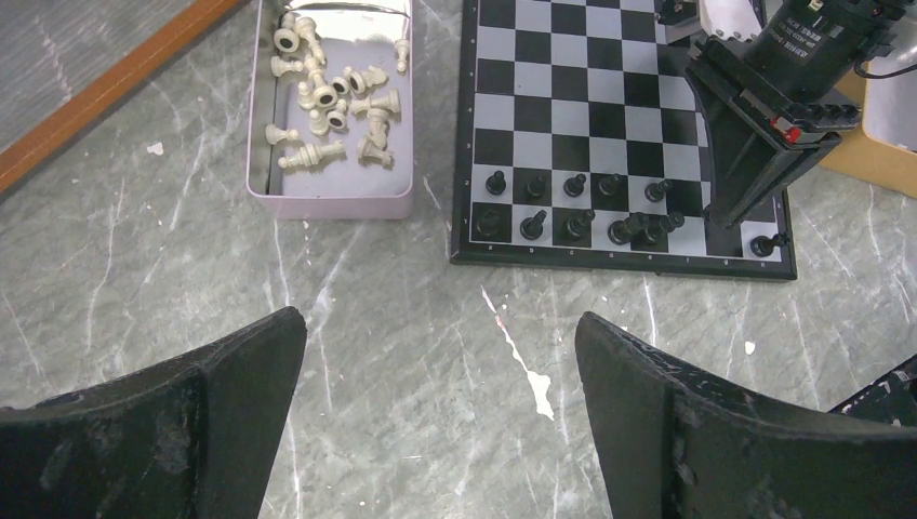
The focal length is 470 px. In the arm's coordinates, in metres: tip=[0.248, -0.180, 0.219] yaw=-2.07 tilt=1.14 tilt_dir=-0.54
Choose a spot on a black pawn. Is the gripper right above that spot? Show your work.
Black pawn: at (533, 224)
Where the gripper would land: (424, 354)
Error right in the picture ≈ 0.079 m
Error up in the picture ≈ 0.095 m
Picture right, in the arm's axes = (cos(yaw), sin(yaw)) = (cos(-2.07), sin(-2.07)) = (-0.479, -0.878)
Picture up, in the arm's axes = (-sin(yaw), cos(yaw)) = (0.878, -0.479)
Move = error right × picture right + error up × picture up = 0.079 × (-0.479, -0.878) + 0.095 × (0.878, -0.479) = (0.046, -0.115) m
Goal = tip + move = (0.248, -0.180) + (0.046, -0.115) = (0.294, -0.295) m
Length of the move = √(0.046² + (-0.115)²) = 0.124 m
Lined up (within 0.02 m)? 0.124 ≥ 0.02, so no
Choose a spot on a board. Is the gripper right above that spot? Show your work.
Board: at (577, 105)
Where the gripper would land: (424, 354)
Error right in the picture ≈ 0.122 m
Error up in the picture ≈ 0.204 m
Picture right, in the arm's axes = (cos(yaw), sin(yaw)) = (cos(-2.07), sin(-2.07)) = (-0.479, -0.878)
Picture up, in the arm's axes = (-sin(yaw), cos(yaw)) = (0.878, -0.479)
Move = error right × picture right + error up × picture up = 0.122 × (-0.479, -0.878) + 0.204 × (0.878, -0.479) = (0.121, -0.205) m
Goal = tip + move = (0.248, -0.180) + (0.121, -0.205) = (0.369, -0.385) m
Length of the move = √(0.121² + (-0.205)²) = 0.238 m
Lined up (within 0.02 m)? 0.238 ≥ 0.02, so no
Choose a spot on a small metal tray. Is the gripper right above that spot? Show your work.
Small metal tray: at (380, 26)
Where the gripper would land: (424, 354)
Error right in the picture ≈ -0.046 m
Error up in the picture ≈ 0.277 m
Picture right, in the arm's axes = (cos(yaw), sin(yaw)) = (cos(-2.07), sin(-2.07)) = (-0.479, -0.878)
Picture up, in the arm's axes = (-sin(yaw), cos(yaw)) = (0.878, -0.479)
Move = error right × picture right + error up × picture up = -0.046 × (-0.479, -0.878) + 0.277 × (0.878, -0.479) = (0.265, -0.092) m
Goal = tip + move = (0.248, -0.180) + (0.265, -0.092) = (0.513, -0.272) m
Length of the move = √(0.265² + (-0.092)²) = 0.281 m
Lined up (within 0.02 m)? 0.281 ≥ 0.02, so no
